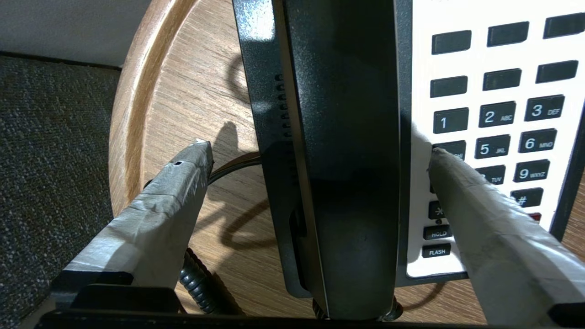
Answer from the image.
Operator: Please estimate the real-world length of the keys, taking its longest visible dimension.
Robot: About 1.5 centimetres
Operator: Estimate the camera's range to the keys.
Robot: About 13.1 centimetres
